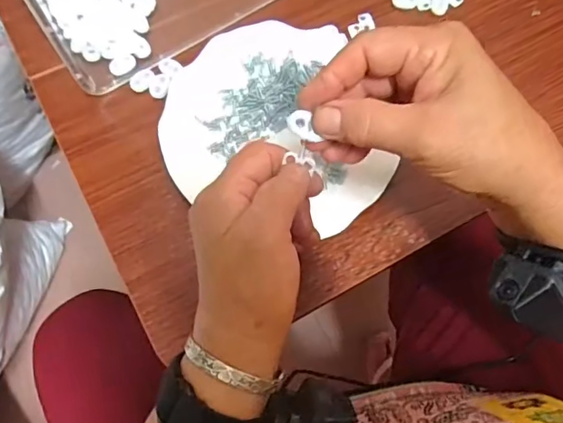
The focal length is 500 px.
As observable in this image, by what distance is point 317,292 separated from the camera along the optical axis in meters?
0.37

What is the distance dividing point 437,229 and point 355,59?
18.7 centimetres

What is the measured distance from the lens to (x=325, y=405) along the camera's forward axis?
257 millimetres

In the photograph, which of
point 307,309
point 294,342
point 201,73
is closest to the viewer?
point 307,309

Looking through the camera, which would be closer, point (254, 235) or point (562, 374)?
point (254, 235)

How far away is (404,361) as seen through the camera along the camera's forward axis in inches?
19.99

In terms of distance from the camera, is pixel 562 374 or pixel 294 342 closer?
pixel 562 374

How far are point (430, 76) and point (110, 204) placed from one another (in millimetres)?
260

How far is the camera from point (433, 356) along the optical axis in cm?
48.0

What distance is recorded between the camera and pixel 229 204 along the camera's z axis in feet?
0.80

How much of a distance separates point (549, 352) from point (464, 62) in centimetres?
34.8

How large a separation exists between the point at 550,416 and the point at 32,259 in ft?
2.70

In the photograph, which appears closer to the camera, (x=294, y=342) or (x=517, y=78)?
(x=517, y=78)

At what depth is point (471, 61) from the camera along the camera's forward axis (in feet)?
0.75

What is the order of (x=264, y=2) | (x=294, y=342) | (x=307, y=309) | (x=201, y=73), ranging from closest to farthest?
(x=307, y=309) < (x=201, y=73) < (x=264, y=2) < (x=294, y=342)

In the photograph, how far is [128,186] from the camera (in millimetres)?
395

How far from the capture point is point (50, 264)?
0.88 metres

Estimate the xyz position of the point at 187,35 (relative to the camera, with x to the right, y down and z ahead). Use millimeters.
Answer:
(-82, -153, 443)

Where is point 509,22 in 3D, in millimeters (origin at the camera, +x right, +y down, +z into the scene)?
(207, -170, 451)

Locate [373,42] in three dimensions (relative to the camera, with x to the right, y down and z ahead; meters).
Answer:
(0.044, -0.080, 0.239)

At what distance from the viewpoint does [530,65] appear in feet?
1.44

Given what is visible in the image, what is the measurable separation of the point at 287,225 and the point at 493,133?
0.10 metres

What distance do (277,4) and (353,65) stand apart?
24.1cm
